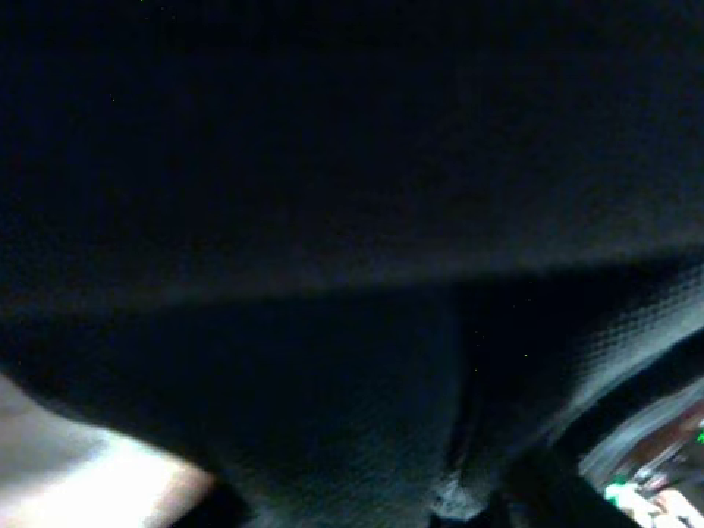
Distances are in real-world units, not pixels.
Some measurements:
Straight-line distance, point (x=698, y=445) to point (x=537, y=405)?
I'd say 19.9 inches.

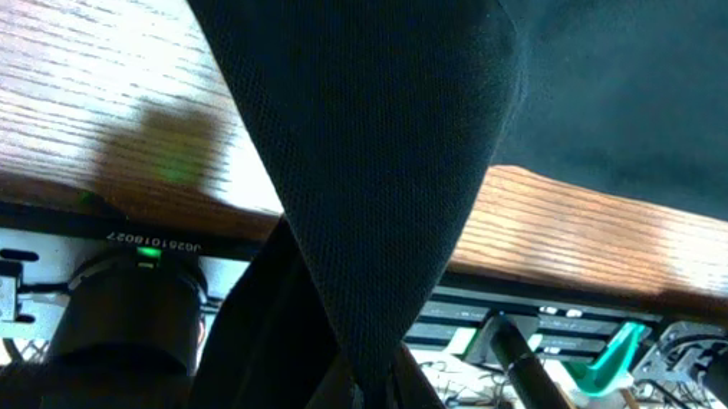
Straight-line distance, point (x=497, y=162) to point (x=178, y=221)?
I'd say 7.7 inches.

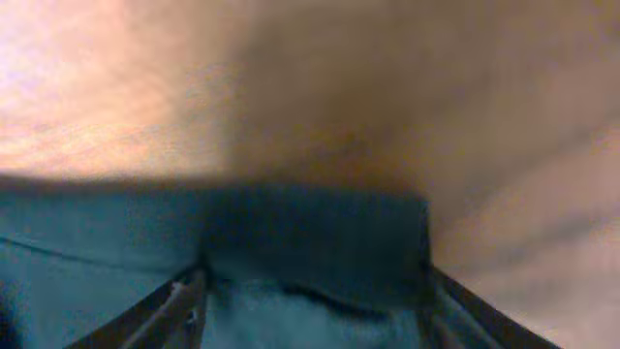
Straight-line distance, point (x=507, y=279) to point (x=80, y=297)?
I'd say 5.6 inches.

